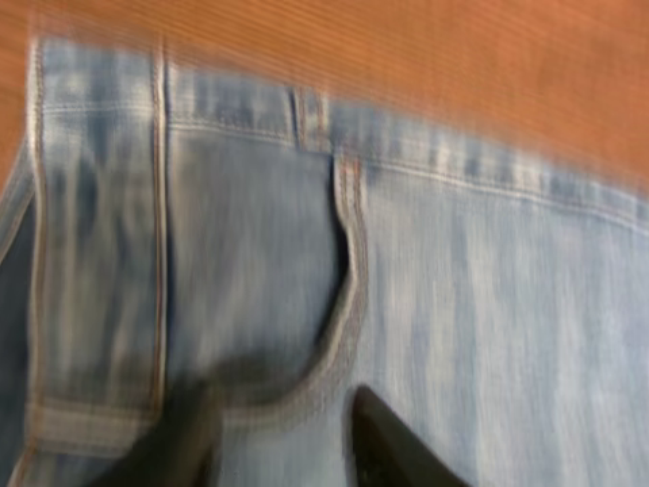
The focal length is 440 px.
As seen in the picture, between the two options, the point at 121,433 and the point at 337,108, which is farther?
the point at 337,108

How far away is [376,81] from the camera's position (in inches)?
7.10

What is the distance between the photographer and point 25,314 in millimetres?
129

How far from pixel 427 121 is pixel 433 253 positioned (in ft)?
0.179

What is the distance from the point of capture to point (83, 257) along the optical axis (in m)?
0.134

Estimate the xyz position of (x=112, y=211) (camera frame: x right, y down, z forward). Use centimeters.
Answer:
(-6.9, -1.0, 13.7)

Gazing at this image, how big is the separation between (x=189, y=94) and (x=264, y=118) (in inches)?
1.08

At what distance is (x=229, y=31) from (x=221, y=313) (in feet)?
0.355

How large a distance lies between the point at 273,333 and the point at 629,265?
156mm

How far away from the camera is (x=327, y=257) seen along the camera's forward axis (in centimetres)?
15.9

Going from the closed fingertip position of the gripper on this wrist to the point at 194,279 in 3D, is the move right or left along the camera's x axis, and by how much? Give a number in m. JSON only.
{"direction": "left", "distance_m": 0.034}

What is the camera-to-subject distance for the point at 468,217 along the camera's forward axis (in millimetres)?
182

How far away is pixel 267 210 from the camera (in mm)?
154

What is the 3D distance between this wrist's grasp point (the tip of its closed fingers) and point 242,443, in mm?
58

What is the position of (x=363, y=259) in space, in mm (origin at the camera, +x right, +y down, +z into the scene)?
(14, 6, 164)

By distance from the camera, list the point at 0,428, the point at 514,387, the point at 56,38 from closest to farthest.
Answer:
1. the point at 0,428
2. the point at 56,38
3. the point at 514,387

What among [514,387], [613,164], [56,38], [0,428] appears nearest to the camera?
[0,428]

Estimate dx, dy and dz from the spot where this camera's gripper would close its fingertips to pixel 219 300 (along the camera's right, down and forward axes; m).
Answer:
(-0.026, -0.015, 0.050)

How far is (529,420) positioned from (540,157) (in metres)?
0.107

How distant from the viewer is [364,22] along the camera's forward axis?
0.182 metres

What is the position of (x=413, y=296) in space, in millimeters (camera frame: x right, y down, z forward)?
(33, 20, 170)

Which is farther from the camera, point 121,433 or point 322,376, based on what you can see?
point 322,376

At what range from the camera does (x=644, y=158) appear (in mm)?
207

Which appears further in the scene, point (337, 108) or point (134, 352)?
point (337, 108)

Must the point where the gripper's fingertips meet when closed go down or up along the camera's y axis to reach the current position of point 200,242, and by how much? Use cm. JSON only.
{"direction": "up", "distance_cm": 3.4}

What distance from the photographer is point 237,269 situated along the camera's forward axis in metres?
0.147

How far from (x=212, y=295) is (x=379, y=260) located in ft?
0.205
